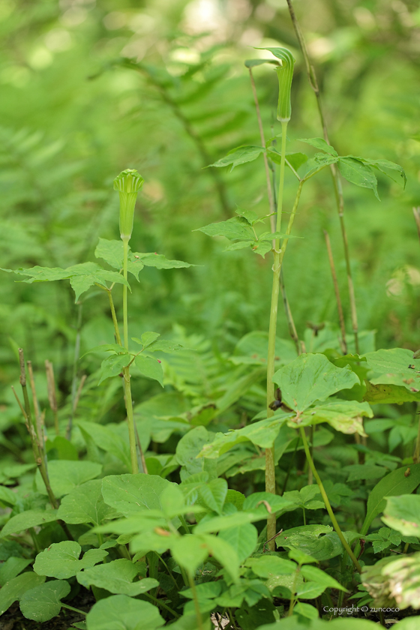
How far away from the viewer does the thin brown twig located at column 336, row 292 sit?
Roughly 740 millimetres.
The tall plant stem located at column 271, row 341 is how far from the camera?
Roughly 572 millimetres.
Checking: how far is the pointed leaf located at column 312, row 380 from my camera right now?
Roughly 553 millimetres.
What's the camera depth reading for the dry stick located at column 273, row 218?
Roughly 710 millimetres.
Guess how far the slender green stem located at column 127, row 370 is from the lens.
Roughly 583 millimetres.
